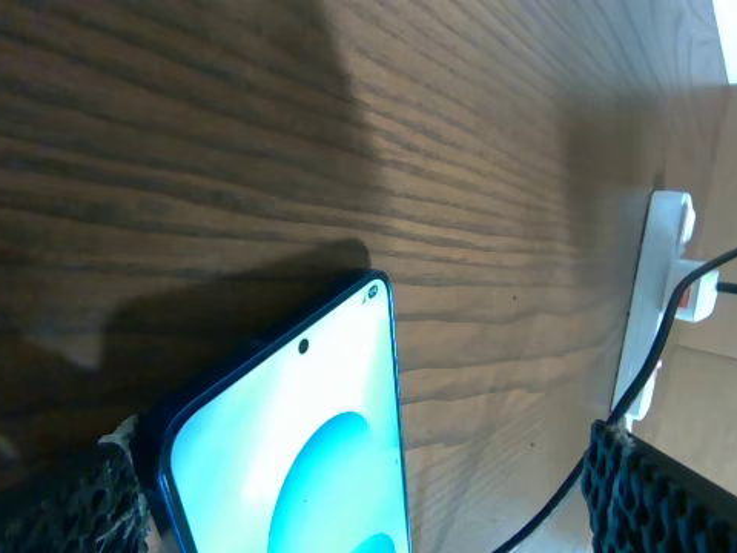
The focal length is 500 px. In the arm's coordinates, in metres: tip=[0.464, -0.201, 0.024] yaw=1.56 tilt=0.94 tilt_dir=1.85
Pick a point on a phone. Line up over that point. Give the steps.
Phone: pixel (283, 458)
Spot straight below the gripper: (292, 417)
Error right in the picture ≈ -0.004 m
Error up in the picture ≈ -0.008 m
Picture right, in the arm's axes = (cos(yaw), sin(yaw)) = (cos(1.56), sin(1.56)) = (0.011, 1.000)
Picture up, in the arm's axes = (-sin(yaw), cos(yaw)) = (-1.000, 0.011)
Move = error right × picture right + error up × picture up = -0.004 × (0.011, 1.000) + (-0.008) × (-1.000, 0.011) = (0.008, -0.004) m
Goal = tip + move = (0.464, -0.201) + (0.008, -0.004) = (0.472, -0.205) m
Distance to move = √(0.008² + (-0.004)²) = 0.009 m
Lined up already (within 0.02 m)? 0.009 < 0.02, so yes
